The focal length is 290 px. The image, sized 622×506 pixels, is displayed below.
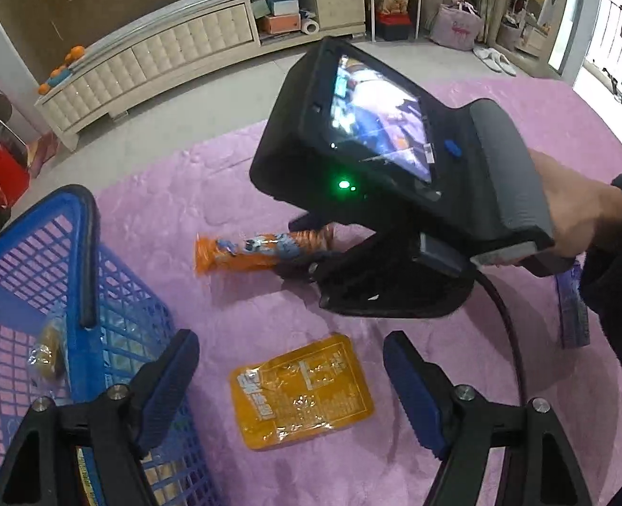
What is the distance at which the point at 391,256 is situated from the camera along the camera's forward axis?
0.365 ft

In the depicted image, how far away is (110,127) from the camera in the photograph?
1127mm

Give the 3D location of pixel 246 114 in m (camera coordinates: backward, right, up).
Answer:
(-1.011, -0.239, 0.530)

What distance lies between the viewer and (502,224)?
0.09 metres

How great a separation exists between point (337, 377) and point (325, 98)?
168 mm

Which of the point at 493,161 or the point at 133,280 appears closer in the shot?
the point at 493,161

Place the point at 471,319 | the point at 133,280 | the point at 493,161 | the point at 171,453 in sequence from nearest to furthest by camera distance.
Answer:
the point at 493,161 < the point at 171,453 < the point at 133,280 < the point at 471,319

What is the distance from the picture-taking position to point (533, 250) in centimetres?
8.3

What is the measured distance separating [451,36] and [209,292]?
5.842 ft

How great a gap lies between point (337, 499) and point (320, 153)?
21.0cm

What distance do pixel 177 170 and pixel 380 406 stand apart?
0.30 m

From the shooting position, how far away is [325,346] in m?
0.20

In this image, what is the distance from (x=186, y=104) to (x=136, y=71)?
1.054ft

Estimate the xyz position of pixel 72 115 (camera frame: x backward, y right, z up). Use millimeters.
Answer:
(-959, -1166, 694)

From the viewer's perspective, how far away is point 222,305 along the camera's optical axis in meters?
0.22

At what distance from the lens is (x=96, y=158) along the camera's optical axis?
1.03m

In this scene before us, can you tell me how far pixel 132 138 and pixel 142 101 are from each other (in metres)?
0.25

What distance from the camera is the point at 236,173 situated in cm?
28.2

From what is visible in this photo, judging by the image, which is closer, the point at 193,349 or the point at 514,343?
the point at 193,349

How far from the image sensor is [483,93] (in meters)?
0.33

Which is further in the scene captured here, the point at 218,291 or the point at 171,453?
the point at 218,291

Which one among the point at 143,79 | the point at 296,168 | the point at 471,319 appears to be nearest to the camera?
the point at 296,168

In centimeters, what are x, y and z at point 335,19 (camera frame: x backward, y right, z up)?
(-113.3, 15.0, 118.5)
